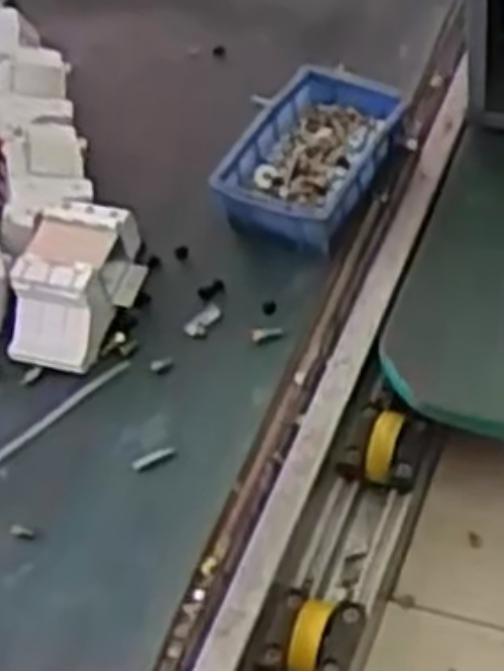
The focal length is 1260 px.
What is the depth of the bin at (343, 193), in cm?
91.7
